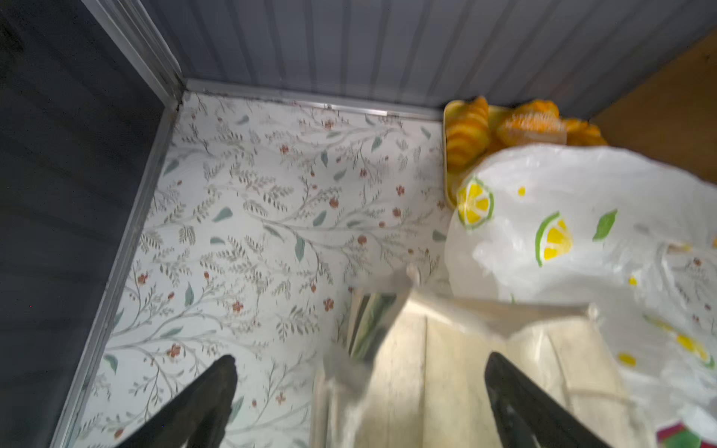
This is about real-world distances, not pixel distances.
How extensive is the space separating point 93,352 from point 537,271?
0.600 metres

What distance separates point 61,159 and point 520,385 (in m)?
0.494

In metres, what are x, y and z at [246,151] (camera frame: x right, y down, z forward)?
(-0.192, -0.116, 0.427)

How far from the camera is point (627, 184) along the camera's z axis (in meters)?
0.321

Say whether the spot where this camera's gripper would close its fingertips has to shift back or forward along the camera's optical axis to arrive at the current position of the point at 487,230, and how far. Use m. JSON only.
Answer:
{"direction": "forward", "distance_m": 0.210}

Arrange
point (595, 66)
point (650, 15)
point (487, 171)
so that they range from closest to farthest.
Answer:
1. point (487, 171)
2. point (650, 15)
3. point (595, 66)

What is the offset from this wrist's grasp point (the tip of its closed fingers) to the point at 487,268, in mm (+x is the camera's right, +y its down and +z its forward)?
(149, -3, 195)

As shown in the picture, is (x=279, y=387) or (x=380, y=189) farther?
(x=380, y=189)

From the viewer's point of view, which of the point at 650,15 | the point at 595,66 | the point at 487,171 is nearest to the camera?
the point at 487,171

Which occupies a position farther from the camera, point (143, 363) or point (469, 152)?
point (469, 152)

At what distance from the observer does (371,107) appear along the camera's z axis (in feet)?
1.621

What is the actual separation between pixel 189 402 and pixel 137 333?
37.1cm

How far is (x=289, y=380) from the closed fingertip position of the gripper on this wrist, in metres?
0.295

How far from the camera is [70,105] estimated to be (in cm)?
31.7

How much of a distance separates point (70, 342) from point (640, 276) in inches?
29.48

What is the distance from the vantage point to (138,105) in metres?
0.422

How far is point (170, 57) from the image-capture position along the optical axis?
43.9 cm

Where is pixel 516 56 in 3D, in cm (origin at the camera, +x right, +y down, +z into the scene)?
(25.9, -25.9, 41.2)

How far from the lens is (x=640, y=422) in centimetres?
13.6

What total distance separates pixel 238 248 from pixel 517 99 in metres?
0.568

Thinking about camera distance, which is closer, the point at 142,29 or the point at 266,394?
the point at 266,394

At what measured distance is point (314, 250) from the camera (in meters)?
0.389

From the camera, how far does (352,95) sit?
1.653 ft

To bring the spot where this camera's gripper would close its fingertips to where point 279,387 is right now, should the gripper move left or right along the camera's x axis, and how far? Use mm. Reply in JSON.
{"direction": "left", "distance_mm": 103}

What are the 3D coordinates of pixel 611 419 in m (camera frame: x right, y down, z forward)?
(0.146, 0.105, 0.144)

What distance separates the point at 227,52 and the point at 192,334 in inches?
16.85

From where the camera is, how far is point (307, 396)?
0.331 meters
